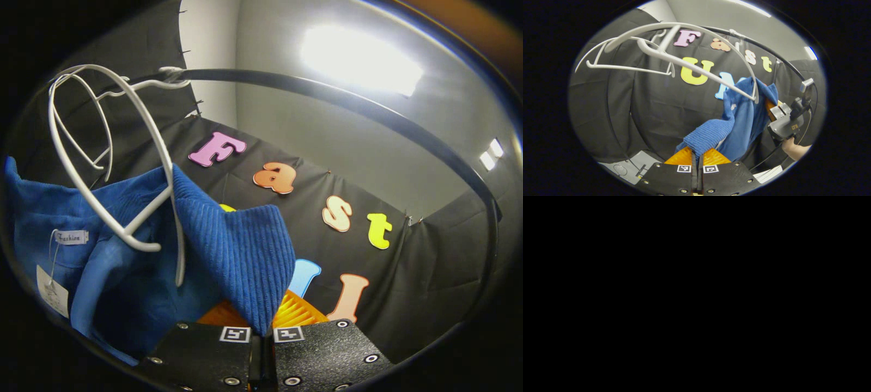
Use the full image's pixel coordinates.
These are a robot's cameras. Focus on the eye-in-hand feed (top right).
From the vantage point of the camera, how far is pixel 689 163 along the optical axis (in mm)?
70

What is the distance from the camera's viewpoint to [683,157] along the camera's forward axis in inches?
3.21

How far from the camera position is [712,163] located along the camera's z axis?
7.0cm

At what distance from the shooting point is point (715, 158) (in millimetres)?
81

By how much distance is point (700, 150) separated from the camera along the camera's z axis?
9.2 cm

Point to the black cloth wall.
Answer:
(653, 103)

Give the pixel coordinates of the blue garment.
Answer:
(740, 120)

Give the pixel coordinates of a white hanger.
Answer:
(697, 67)

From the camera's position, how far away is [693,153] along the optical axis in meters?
0.094

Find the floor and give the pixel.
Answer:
[639,163]
